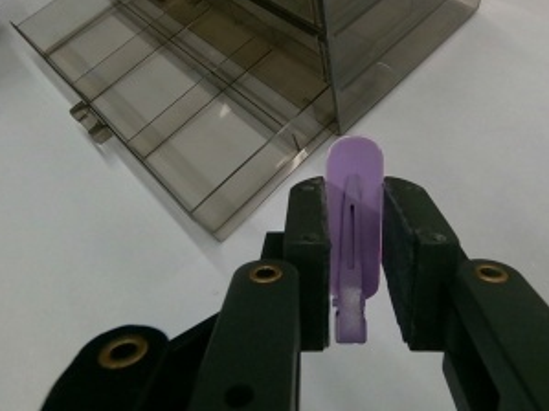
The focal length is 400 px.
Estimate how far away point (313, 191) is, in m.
0.093
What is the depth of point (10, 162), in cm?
25.2
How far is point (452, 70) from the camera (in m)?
0.238
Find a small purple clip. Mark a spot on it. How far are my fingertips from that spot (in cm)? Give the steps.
Where the fingertips would meet: pixel (354, 213), depth ≈ 11.2 cm
Small purple clip: pixel (355, 219), depth ≈ 9.4 cm
Ahead = object depth − fingertip depth = 9.4 − 11.2 = -1.8 cm
Right of the fingertips ≈ -0.1 cm
Down from the fingertips ≈ 0.0 cm
Total distance = √(ahead² + right² + down²) = √((-1.8)² + (-0.1)² + 0.0²) = 1.8 cm
